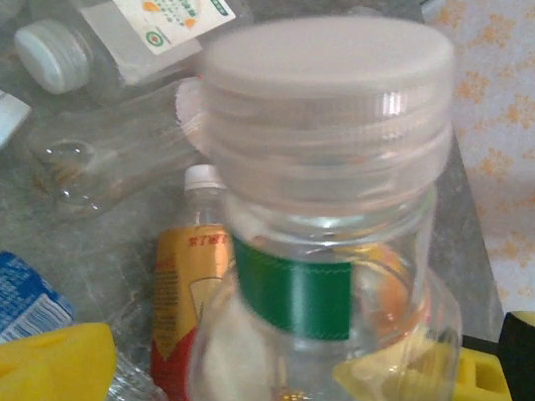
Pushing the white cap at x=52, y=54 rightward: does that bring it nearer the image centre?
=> yes
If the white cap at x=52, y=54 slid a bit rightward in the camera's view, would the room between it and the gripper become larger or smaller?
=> smaller
